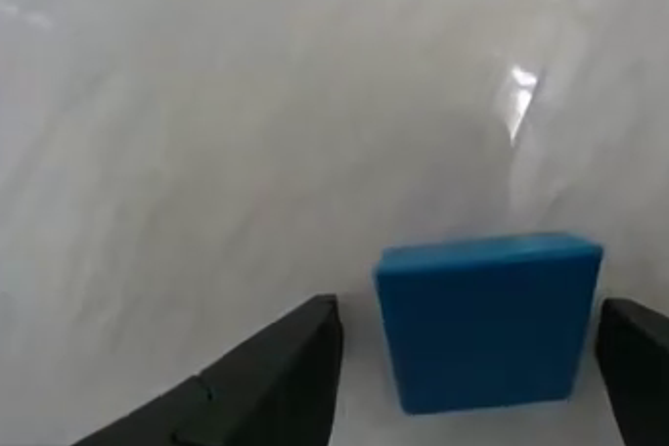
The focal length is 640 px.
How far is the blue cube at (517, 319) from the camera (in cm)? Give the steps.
Actual size ~ 2.7 cm
Edge pixels: (385, 332), (590, 313)
Size in pixels = sqrt((590 - 385)**2 + (332 - 313)**2) = 206 px
Depth = focal length * actual size / size in pixels = 640 * 2.7 / 206 = 8.4 cm
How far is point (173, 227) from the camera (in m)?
0.101
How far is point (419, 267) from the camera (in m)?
0.080
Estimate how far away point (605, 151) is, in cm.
10.2
